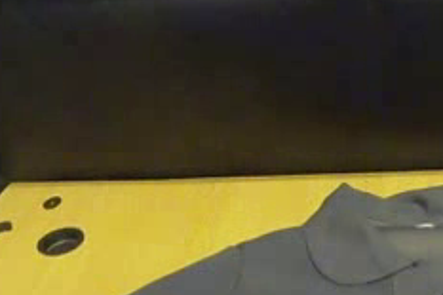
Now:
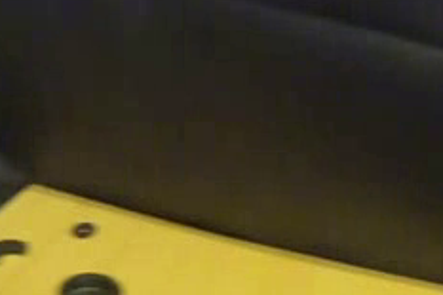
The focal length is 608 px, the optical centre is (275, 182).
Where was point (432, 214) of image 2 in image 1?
[289, 116]
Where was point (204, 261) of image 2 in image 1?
[143, 200]
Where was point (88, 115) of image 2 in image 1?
[23, 113]
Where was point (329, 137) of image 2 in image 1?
[186, 80]
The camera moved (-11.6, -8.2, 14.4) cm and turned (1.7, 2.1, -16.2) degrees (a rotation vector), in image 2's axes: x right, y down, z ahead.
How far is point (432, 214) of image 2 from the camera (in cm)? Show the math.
Match in image 1: (289, 116)
Lens distortion: too large to triangulate
Depth ≈ 47.4 cm
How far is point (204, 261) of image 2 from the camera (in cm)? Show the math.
Match in image 1: (143, 200)
Lens distortion: too large to triangulate
Depth ≈ 53.7 cm
